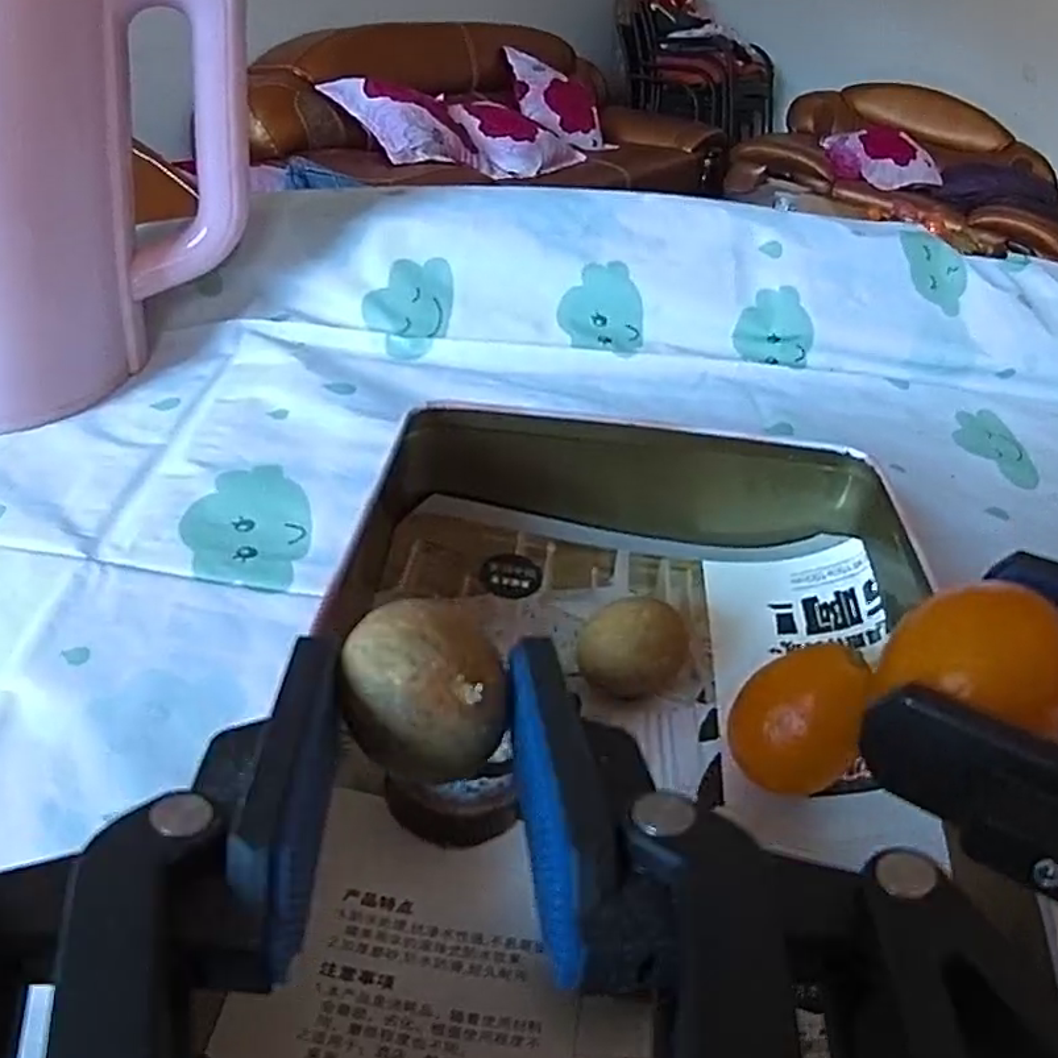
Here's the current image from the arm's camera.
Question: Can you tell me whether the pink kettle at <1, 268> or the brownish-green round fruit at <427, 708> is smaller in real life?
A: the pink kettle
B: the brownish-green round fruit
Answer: B

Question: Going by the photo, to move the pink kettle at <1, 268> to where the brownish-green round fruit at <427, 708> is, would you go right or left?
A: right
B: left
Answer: A

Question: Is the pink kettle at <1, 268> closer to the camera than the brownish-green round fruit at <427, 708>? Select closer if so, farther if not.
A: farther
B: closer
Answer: A

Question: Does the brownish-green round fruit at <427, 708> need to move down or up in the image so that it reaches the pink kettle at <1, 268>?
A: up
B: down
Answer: A

